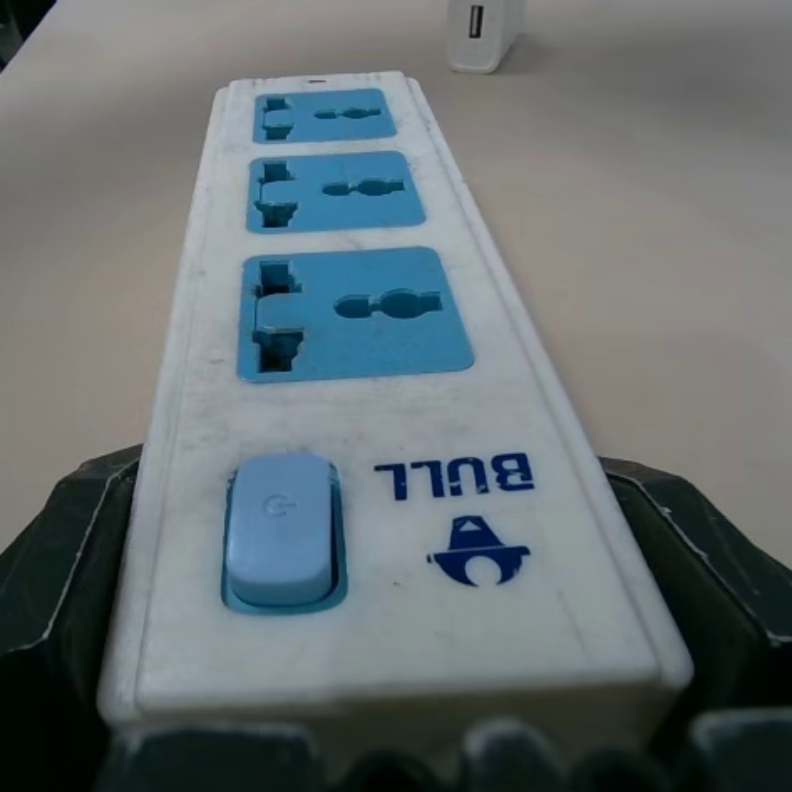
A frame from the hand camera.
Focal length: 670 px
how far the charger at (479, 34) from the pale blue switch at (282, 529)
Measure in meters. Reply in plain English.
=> Somewhere around 0.262 metres.
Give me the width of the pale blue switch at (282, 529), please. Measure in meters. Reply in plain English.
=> I'd estimate 0.010 metres.
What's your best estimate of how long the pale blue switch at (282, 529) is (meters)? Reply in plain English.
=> 0.016 metres.
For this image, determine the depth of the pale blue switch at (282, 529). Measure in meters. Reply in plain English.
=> 0.067 metres from the camera.
